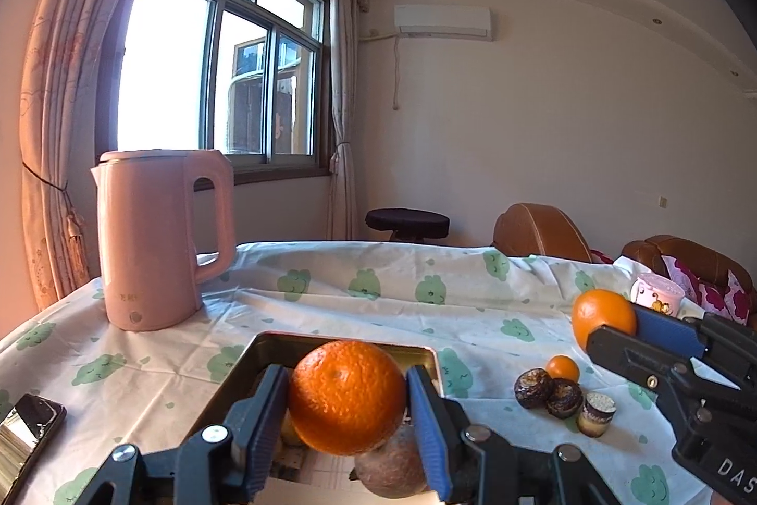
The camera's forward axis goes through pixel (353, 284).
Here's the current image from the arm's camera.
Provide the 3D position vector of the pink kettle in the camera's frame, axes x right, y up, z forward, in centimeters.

(-22.7, 2.2, 32.2)

